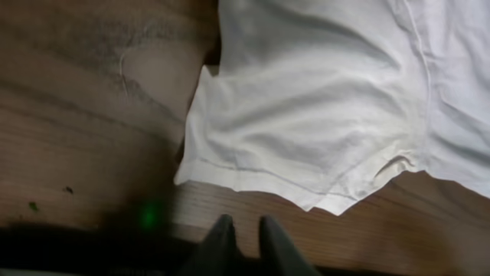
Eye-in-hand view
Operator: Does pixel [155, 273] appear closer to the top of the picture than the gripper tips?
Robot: no
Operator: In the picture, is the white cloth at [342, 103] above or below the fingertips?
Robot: above
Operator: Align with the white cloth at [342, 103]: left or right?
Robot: right
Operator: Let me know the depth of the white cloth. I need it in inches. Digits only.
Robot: 6.9
